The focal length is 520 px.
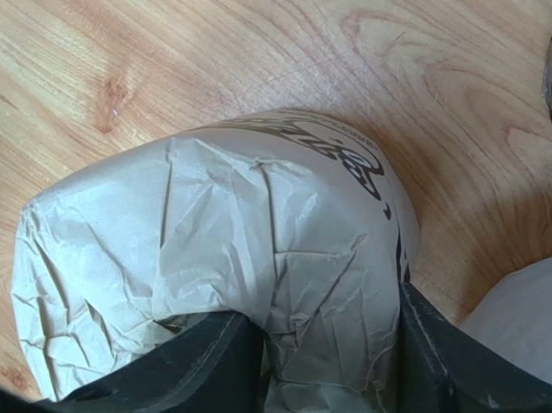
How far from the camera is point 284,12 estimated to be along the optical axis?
0.213m

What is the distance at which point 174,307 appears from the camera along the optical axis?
0.116 m

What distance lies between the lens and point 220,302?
0.374 ft

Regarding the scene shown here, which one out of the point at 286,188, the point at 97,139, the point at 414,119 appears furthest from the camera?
the point at 97,139

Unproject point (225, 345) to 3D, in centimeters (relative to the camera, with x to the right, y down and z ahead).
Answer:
(-0.9, 2.5, 9.4)

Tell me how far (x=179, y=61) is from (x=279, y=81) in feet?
0.149

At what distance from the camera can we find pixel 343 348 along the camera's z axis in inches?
4.47

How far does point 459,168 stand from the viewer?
20.3 cm

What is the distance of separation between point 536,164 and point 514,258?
0.039 meters

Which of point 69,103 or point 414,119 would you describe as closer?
point 414,119

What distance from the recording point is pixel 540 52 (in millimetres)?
186

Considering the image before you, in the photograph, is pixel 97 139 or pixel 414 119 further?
pixel 97 139

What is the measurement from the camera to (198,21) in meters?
0.225

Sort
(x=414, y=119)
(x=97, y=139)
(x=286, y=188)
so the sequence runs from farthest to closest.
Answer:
1. (x=97, y=139)
2. (x=414, y=119)
3. (x=286, y=188)

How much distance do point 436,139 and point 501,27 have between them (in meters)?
0.047

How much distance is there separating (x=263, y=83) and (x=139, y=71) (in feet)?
0.190

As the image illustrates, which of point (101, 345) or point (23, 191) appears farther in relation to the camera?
point (23, 191)

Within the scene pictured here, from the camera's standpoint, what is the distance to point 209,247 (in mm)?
113

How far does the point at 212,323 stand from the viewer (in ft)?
0.349

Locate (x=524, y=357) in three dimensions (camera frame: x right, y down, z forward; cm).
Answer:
(7.2, 4.4, 14.2)

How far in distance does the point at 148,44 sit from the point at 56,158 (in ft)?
0.243

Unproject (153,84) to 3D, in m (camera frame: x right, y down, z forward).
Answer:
(-0.053, -0.054, 0.237)
